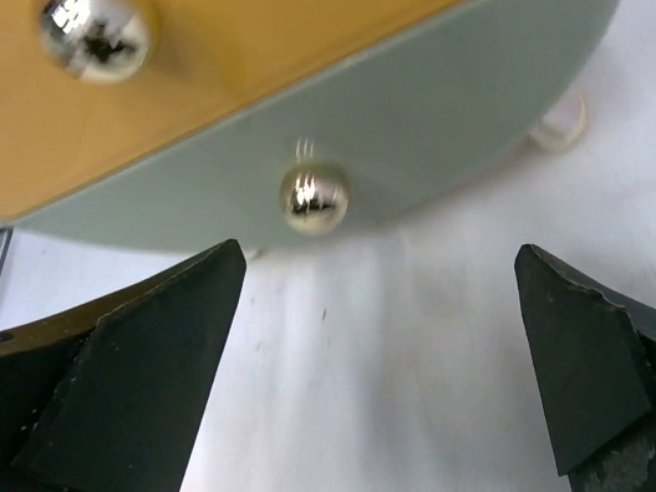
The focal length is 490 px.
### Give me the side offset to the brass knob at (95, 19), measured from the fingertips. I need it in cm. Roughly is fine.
Left 5 centimetres.

